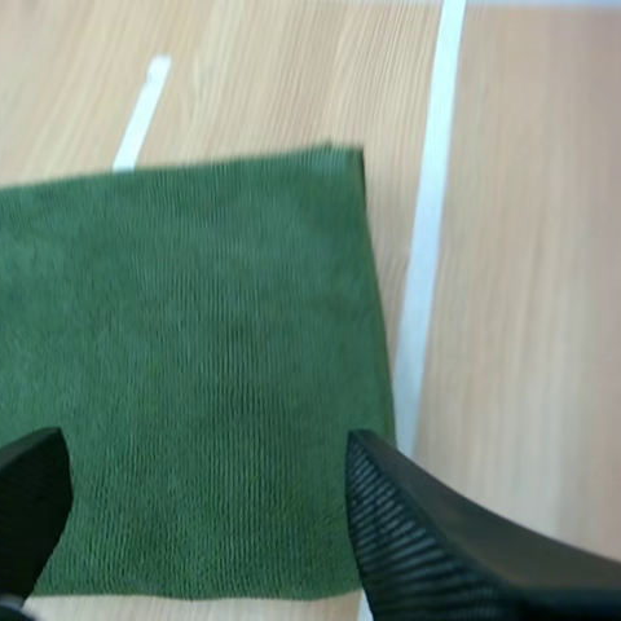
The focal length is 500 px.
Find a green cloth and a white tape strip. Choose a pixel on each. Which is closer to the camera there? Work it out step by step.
Green cloth: at (184, 317), depth ≈ 22.5 cm
White tape strip: at (126, 158), depth ≈ 27.7 cm
Compare the depths: 22.5 < 27.7
Closer to the camera: green cloth
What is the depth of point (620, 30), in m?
0.258
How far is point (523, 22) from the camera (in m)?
0.269
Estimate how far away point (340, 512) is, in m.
0.189
